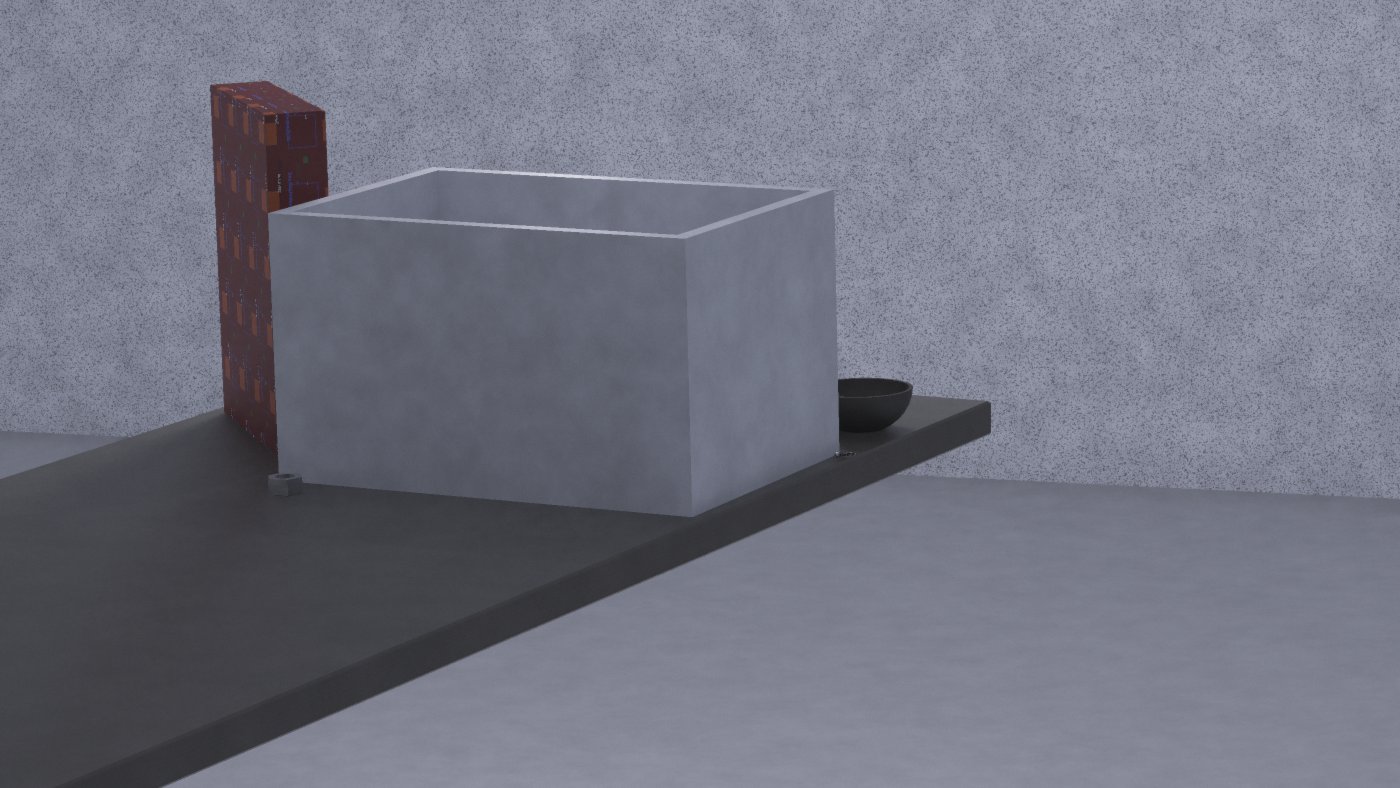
> Seen from the camera, which is farther off, the bowl at x=871, y=403 or pixel x=23, y=715?
The bowl at x=871, y=403
> Is distance camera to pixel x=535, y=314 smaller than 7 m?
Yes
> What is the range offset of pixel x=1266, y=525 behind pixel x=535, y=626?
3.37 m
> Looking at this photo, is pixel x=562, y=394 farther from the camera than pixel x=323, y=99?
No
> Camera distance of pixel x=783, y=417?
4.16 m
> How far from pixel x=562, y=394 is the bowl at x=871, y=403?
0.35 m
